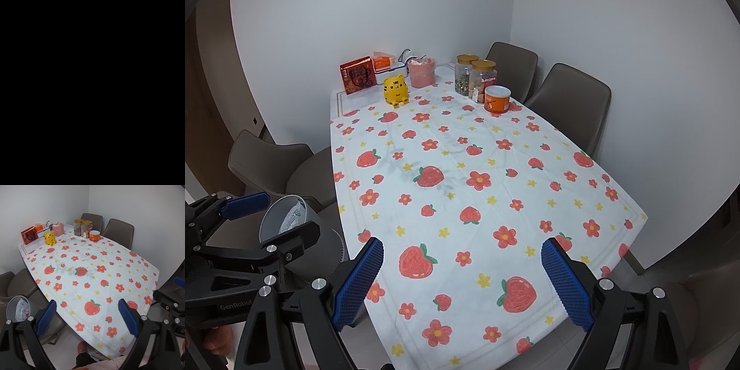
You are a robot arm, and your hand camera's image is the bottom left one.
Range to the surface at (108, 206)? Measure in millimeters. roughly 1034mm
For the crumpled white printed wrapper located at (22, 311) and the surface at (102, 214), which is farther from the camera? the surface at (102, 214)
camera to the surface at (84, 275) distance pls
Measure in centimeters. roughly 55.6cm
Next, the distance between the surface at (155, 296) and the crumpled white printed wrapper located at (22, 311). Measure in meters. roughly 0.658m
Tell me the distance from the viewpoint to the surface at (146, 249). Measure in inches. roughly 43.2in
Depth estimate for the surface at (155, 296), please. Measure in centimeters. roughly 11.2cm
